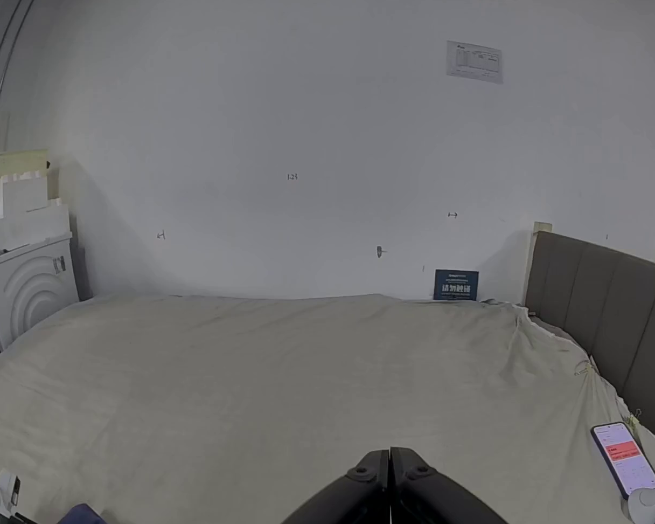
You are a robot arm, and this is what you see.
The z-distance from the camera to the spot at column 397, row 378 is 59 cm.
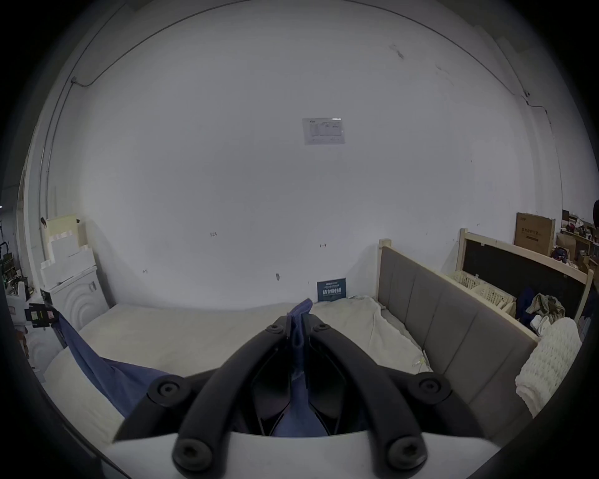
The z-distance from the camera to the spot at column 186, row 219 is 90 cm.
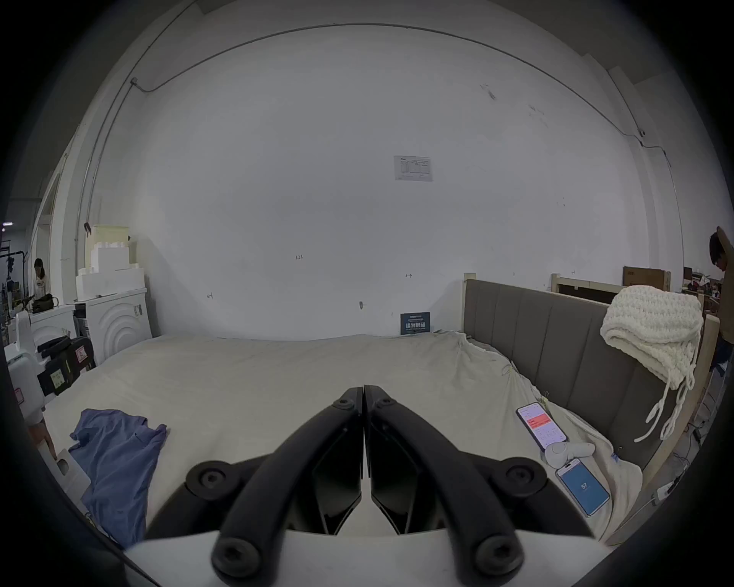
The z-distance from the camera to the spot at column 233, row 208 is 111 cm.
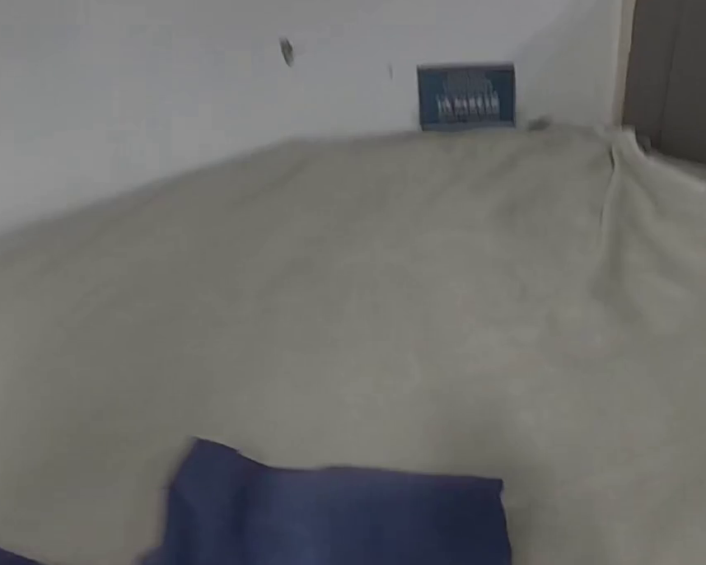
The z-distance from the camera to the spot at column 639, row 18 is 60 cm.
